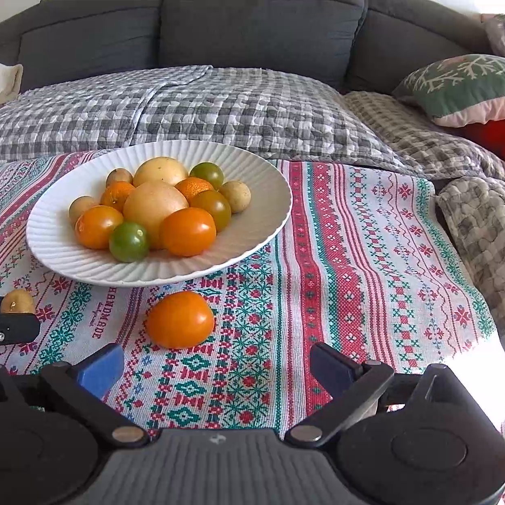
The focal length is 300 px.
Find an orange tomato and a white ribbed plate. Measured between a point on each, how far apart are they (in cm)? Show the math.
Orange tomato: at (181, 321), depth ~ 16.2 cm
White ribbed plate: at (50, 235), depth ~ 20.3 cm
Difference across the image ~ 12.0 cm
Depth difference = 20.3 - 16.2 = 4.1 cm
Straight-line distance = sqrt(difference across the image**2 + depth difference**2) = sqrt(12.0**2 + 4.1**2) = 12.7 cm
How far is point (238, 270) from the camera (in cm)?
20.7
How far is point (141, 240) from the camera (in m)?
0.19
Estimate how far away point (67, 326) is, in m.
0.19
